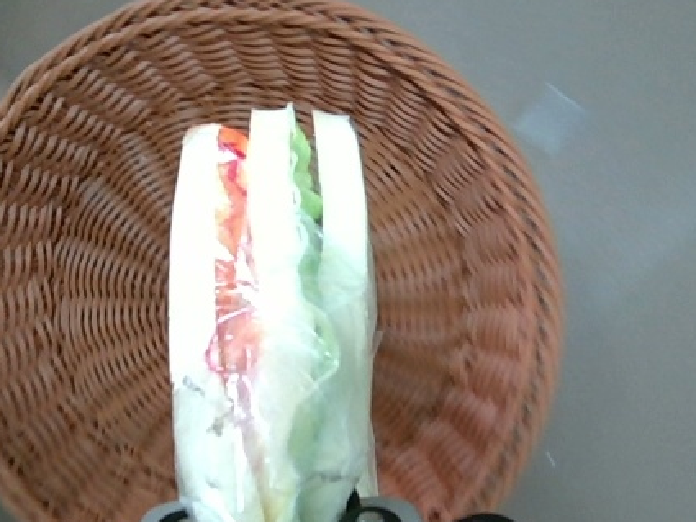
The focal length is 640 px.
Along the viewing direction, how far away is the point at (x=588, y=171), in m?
0.328 m
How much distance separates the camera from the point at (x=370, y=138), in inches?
12.7 in
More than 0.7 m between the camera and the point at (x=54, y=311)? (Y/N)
N
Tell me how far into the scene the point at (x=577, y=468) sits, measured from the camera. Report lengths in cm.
33.9 cm
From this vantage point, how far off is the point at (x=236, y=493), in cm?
11.2 cm
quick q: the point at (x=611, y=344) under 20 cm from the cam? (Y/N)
N
